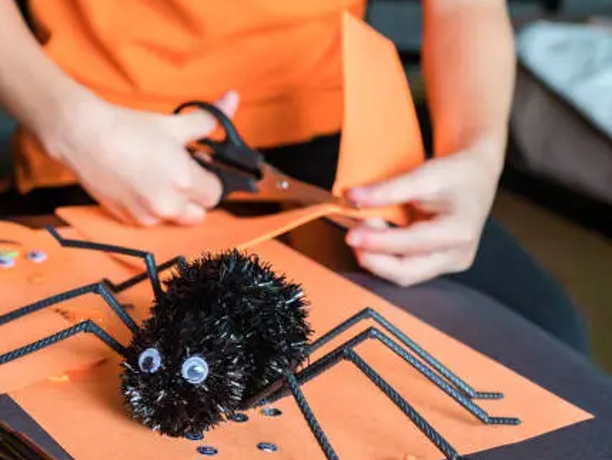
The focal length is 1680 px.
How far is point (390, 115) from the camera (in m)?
1.067
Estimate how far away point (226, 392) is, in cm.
77.0
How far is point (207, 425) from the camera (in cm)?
77.9
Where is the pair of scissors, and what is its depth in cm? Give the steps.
Location: (256, 172)
Opposite edges: (174, 112), (351, 226)
Size in the image = √((351 - 174)² + (226 - 112)²) = 211 px
Real size ≈ 13.5 cm
Depth = focal length × real size / size in the image = 1680 × 13.5 / 211 = 107.5 cm
